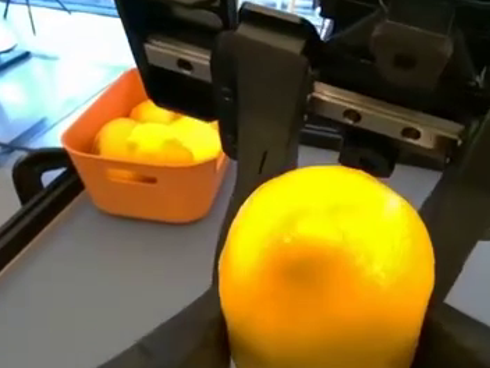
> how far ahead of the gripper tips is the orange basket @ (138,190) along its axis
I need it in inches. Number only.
12
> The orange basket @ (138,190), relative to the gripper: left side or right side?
left
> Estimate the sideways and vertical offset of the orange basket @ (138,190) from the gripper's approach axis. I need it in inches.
left 6 and down 2
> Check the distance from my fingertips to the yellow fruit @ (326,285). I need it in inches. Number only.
1
